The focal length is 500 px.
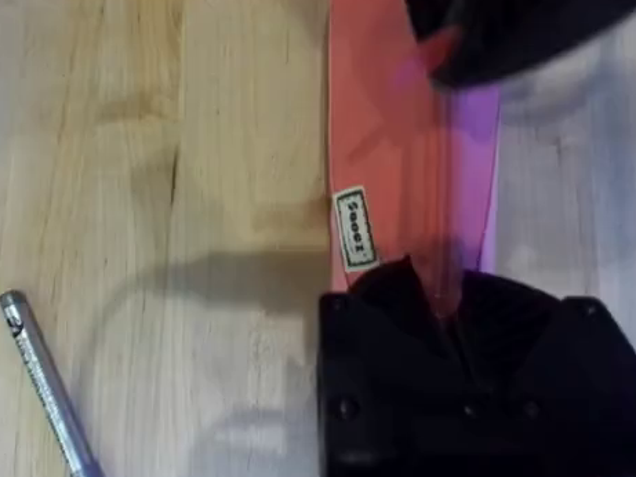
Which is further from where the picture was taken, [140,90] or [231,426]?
[140,90]

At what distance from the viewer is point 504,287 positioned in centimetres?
17.2

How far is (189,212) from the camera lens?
273 mm

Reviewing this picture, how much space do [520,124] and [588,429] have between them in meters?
0.206

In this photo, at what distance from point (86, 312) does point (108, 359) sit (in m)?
0.028

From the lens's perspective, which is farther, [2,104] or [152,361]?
[2,104]

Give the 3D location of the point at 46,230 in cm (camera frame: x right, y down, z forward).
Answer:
(-14.9, -0.4, 27.2)

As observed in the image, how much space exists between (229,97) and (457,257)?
0.169 metres

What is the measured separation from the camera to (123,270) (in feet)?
0.879

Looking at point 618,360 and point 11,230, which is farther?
point 11,230

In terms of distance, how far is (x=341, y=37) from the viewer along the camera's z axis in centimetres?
21.7

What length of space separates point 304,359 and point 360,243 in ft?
0.276

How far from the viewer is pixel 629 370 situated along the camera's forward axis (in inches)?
5.20

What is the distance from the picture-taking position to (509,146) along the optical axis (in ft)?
0.918

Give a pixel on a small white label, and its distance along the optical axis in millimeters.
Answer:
[353,228], 209 millimeters

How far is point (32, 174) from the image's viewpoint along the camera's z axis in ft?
0.910

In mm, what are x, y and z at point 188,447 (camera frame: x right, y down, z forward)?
(-66, 106, 252)

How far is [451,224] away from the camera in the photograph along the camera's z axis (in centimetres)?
18.0
